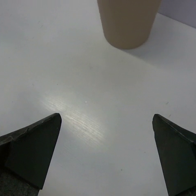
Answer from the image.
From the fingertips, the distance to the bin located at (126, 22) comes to 33.4 cm.
